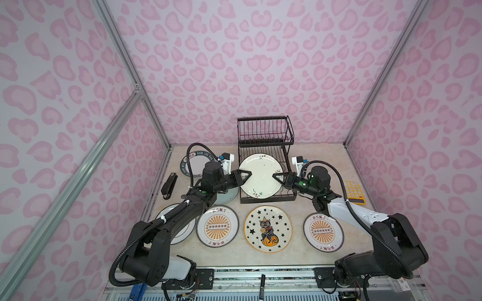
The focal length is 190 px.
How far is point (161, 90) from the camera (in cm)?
97.6
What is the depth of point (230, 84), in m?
0.97
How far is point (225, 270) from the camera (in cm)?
78.2
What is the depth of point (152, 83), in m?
0.95
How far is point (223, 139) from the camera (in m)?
1.24
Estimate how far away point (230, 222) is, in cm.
89.7
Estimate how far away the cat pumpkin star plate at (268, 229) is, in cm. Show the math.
True span ≈ 22.0 cm
Opposite edges: (244, 229), (292, 229)
Span in pixels = 292 − 244 = 48 px
Distance = focal length × true span ÷ span in pixels = 190 × 22.0 ÷ 48 = 87.1 cm
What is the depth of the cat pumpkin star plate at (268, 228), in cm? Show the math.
True span ≈ 21.1 cm
Opposite edges: (268, 205), (268, 252)
Span in pixels = 252 − 205 = 47 px
Distance = focal length × true span ÷ span in pixels = 190 × 21.1 ÷ 47 = 85.3 cm
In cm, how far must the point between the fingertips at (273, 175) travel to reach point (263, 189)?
7.7
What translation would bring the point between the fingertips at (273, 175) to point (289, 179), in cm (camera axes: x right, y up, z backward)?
5.7, -1.1, 5.3
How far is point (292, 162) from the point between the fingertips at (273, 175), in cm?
10.1
